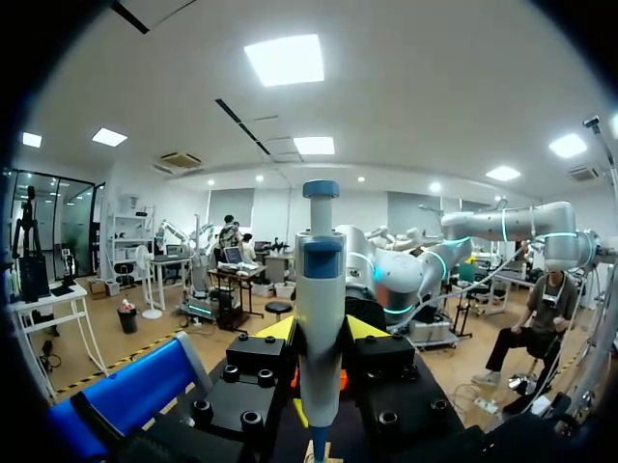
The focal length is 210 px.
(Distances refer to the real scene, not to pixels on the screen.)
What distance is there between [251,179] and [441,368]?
5.11 m

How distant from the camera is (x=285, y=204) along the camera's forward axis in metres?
5.22

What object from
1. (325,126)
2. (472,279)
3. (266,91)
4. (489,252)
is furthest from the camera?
(489,252)

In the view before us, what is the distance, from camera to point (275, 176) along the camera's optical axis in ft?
14.46

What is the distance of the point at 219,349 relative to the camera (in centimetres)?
169.5

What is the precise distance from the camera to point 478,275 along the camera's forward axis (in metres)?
2.90

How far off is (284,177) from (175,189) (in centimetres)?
314.4

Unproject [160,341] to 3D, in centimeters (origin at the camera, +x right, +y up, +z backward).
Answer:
(-168.6, -107.5, -150.3)

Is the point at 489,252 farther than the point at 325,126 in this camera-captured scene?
Yes

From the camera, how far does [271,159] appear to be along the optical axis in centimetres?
365.5

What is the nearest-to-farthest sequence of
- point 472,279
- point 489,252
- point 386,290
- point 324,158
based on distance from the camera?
point 386,290, point 472,279, point 324,158, point 489,252

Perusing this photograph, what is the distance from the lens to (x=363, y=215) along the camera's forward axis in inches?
205.45

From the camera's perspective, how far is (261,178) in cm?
459.0

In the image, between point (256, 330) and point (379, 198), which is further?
point (379, 198)

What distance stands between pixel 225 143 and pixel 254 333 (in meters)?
2.84

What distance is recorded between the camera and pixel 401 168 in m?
3.57

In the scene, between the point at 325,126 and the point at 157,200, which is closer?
the point at 325,126

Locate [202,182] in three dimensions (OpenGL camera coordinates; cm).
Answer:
(-310.3, 157.1, -468.2)

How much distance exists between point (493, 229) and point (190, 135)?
3423 millimetres

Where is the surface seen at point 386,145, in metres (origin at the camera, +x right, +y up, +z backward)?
(1.056, 1.497, -2.806)

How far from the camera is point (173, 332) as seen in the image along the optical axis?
5.850ft

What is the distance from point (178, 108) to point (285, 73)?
1.38 meters

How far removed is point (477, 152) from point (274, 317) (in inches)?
159.36
